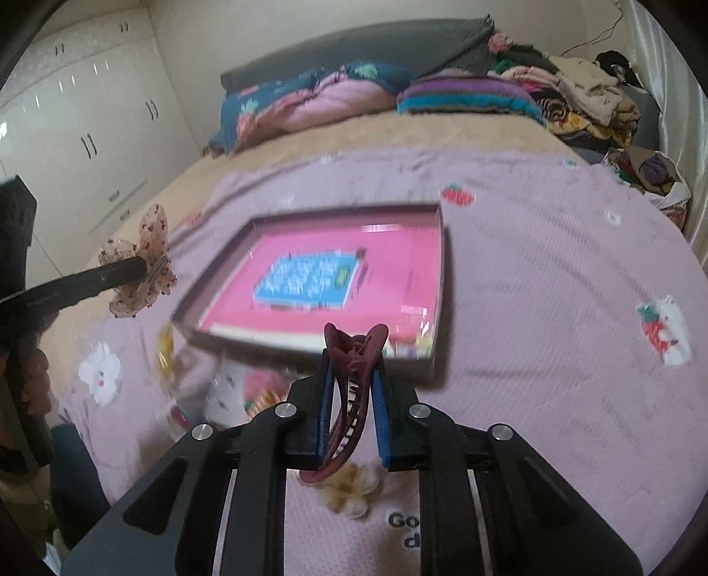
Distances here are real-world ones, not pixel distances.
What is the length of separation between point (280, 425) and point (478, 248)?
0.30 meters

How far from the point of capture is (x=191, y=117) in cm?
207.0

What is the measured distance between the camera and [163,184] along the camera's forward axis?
201.4 centimetres

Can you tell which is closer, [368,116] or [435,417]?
[435,417]

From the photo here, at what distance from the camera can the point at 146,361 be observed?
28.7cm

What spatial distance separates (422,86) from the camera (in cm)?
89.5

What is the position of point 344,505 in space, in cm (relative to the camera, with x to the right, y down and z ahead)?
(-0.6, 15.2, 14.5)

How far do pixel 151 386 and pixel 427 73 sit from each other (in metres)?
2.09

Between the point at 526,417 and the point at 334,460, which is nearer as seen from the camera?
the point at 334,460

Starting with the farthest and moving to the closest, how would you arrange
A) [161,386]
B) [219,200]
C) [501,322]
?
[219,200] → [161,386] → [501,322]

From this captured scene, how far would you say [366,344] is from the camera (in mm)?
122

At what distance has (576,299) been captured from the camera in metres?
0.21

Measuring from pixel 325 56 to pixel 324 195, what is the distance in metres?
1.81

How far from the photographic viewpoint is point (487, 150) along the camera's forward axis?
0.54 meters

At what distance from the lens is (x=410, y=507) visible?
141 millimetres

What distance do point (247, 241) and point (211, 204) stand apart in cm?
27.5

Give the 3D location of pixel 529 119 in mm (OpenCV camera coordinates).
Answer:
(696, -670, 756)
